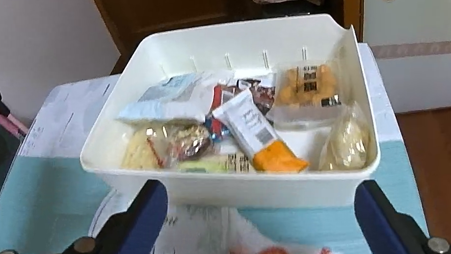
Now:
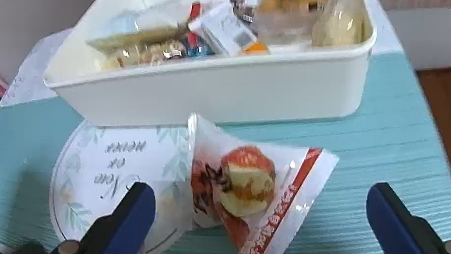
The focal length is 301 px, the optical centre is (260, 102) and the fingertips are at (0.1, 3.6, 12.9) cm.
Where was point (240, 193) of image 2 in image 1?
out of view
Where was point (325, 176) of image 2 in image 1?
out of view
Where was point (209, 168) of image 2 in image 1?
out of view
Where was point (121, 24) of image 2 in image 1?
[150, 108]
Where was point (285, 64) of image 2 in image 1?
[304, 181]
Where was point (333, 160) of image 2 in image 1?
out of view
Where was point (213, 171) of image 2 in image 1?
out of view
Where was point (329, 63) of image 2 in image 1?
[339, 181]
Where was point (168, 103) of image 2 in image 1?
[201, 196]
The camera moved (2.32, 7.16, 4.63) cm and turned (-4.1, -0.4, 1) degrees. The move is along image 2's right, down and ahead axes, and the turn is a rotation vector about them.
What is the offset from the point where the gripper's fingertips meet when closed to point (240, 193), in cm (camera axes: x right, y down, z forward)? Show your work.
Same point in image 1: out of view, so can't triangulate
Depth by eye ~ 17.0 cm
Right of the camera ~ -1.2 cm
Down from the camera ~ 5.3 cm
Offset = (right, down, depth) - fingertips = (-1.2, 5.3, 17.0) - (0.1, 3.6, 12.9) = (-1.3, 1.7, 4.1) cm
Between the fingers? no
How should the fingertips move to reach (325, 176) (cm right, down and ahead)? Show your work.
Same point in image 1: out of view, so can't triangulate
Depth by eye ~ 17.2 cm
Right of the camera ~ 3.9 cm
Down from the camera ~ 4.4 cm
Offset = (right, down, depth) - fingertips = (3.9, 4.4, 17.2) - (0.1, 3.6, 12.9) = (3.8, 0.8, 4.3) cm
Between the fingers? no
